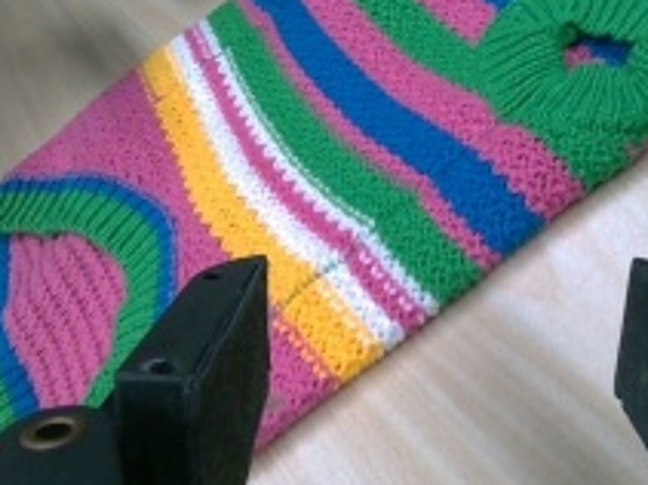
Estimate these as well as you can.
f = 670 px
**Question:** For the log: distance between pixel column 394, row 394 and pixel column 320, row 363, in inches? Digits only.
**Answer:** 0.8

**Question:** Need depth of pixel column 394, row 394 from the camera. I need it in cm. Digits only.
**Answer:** 16.2

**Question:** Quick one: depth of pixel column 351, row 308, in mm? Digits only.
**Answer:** 169

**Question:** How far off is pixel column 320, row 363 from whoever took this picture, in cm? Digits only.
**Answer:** 16.6

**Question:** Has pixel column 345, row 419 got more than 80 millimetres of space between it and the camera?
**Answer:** yes

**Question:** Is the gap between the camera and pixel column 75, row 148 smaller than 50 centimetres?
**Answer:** yes

